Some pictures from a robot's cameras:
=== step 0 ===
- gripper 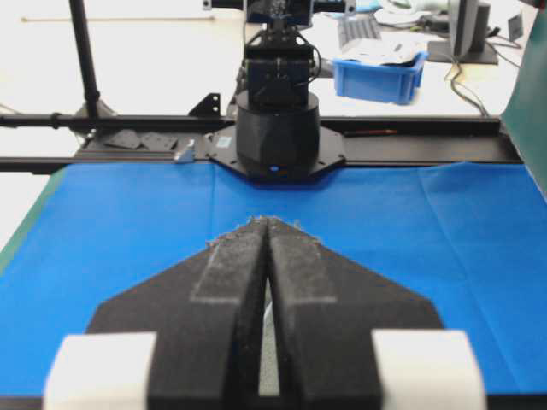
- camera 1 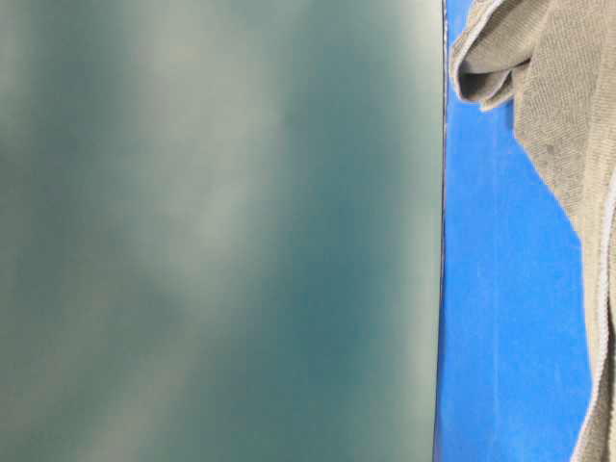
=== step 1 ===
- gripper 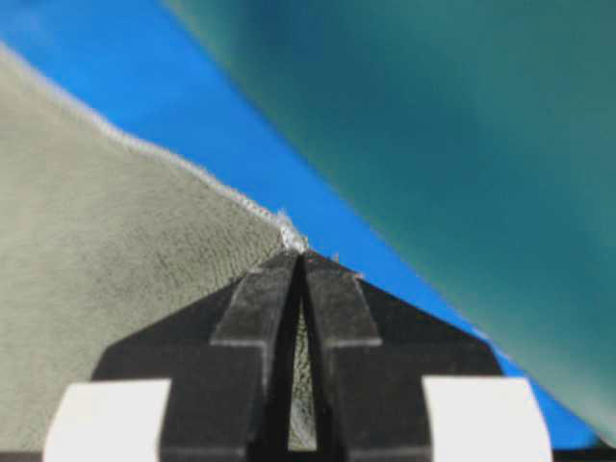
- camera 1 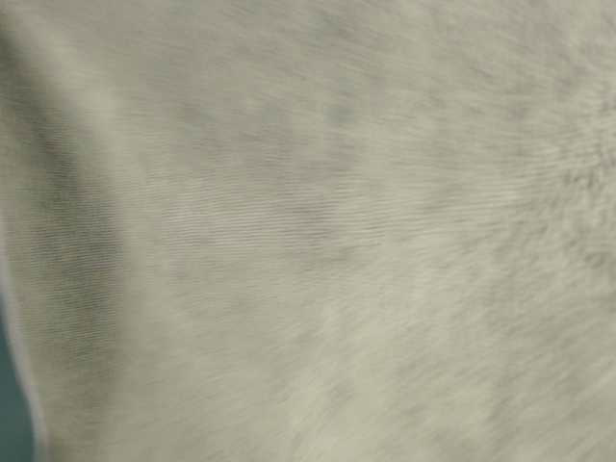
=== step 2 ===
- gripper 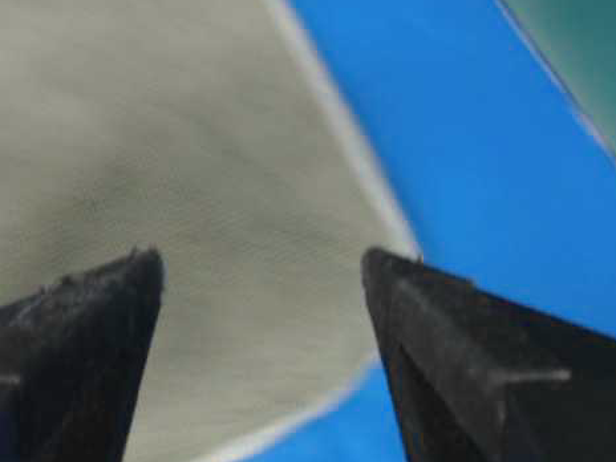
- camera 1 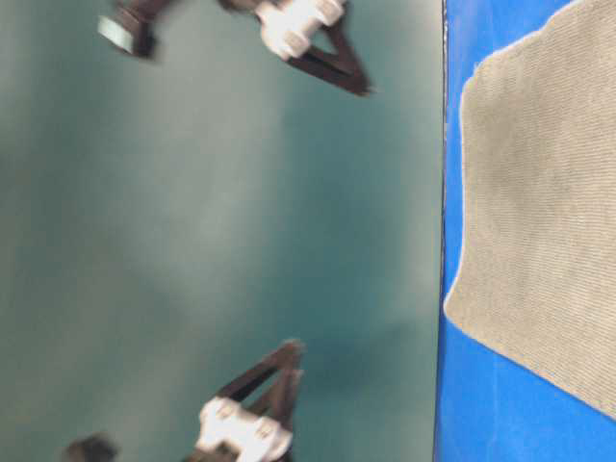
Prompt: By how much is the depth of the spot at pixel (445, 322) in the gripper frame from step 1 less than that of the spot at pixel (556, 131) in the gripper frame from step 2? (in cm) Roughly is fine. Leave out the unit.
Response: 22

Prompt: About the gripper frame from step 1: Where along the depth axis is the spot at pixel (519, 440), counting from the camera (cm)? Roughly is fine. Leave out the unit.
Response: 7

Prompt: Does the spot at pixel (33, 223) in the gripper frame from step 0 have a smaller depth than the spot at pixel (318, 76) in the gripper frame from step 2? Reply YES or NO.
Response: NO.

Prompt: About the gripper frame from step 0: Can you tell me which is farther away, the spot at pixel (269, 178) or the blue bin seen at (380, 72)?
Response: blue bin seen at (380, 72)

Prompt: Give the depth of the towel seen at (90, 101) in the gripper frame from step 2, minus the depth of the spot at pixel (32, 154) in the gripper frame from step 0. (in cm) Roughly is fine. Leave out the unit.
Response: -58

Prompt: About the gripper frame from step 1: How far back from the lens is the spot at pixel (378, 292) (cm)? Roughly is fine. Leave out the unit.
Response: 12

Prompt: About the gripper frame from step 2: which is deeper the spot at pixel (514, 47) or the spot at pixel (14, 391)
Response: spot at pixel (514, 47)

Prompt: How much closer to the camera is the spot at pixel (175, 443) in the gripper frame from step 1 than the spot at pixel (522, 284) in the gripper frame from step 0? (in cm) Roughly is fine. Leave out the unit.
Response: 53

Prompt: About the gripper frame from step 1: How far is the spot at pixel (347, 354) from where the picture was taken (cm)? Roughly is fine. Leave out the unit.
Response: 8

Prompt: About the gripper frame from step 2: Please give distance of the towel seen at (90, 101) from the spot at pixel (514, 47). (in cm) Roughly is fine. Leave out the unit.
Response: 16

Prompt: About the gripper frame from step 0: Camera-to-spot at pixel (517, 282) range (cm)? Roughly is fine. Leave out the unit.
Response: 61

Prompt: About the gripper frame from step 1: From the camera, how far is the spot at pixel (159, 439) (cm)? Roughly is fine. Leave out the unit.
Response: 8

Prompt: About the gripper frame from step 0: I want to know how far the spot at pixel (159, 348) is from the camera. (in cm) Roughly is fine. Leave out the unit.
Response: 8

